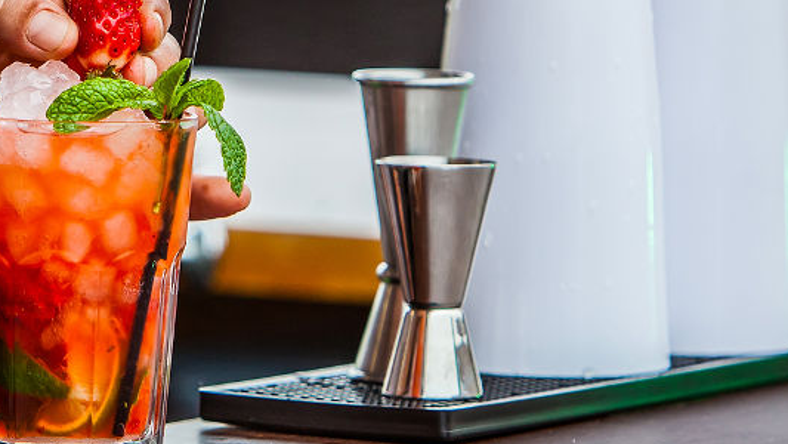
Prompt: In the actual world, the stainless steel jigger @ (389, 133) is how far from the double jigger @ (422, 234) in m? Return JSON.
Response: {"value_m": 0.05}

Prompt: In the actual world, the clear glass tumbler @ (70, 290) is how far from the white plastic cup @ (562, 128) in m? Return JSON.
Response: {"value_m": 0.25}

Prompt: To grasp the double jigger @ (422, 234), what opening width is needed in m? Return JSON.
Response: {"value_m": 0.04}

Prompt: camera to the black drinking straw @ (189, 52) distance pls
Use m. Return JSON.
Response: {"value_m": 1.17}

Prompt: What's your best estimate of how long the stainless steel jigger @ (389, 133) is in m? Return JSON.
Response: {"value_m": 0.12}

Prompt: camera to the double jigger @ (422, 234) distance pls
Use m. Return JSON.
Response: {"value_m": 1.22}

